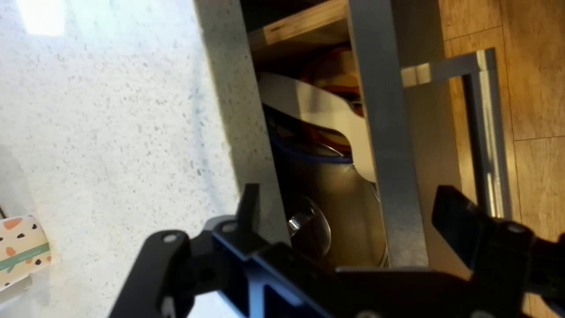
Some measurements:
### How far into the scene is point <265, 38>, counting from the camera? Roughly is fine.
It's roughly 215 mm from the lens.

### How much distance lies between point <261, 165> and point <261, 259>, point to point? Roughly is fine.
Around 97 mm.

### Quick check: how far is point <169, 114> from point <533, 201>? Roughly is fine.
The distance is about 1068 mm.

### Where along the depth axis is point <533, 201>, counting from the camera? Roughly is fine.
913 mm.

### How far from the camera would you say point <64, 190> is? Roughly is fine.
Somewhere near 283 mm.

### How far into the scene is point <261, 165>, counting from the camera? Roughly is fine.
Maybe 184 mm.

